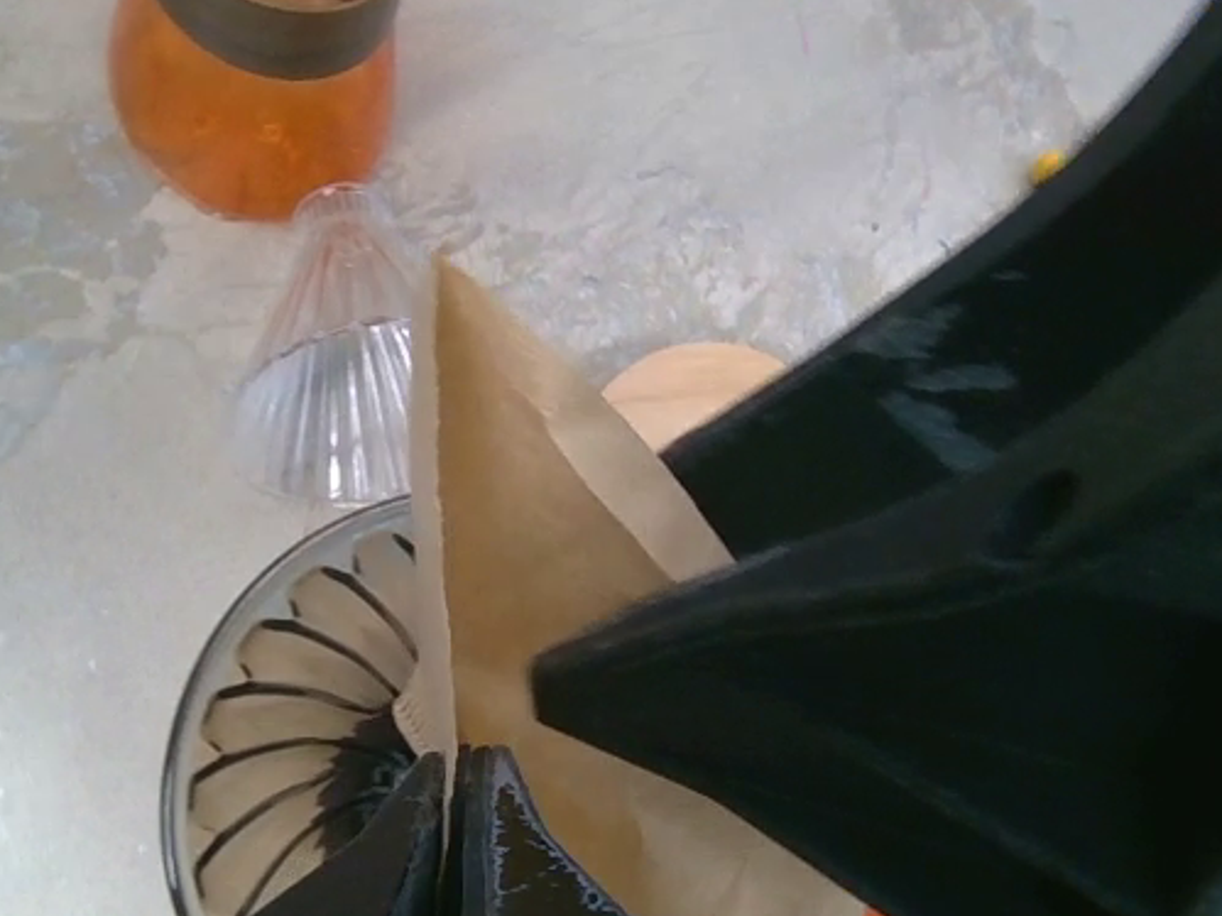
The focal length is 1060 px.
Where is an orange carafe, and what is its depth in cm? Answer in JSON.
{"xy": [253, 72], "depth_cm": 27.2}
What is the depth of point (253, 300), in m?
0.34
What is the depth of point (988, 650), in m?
0.10
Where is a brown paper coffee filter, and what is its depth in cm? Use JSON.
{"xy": [564, 530], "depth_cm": 13.5}
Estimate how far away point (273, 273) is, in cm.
34.5
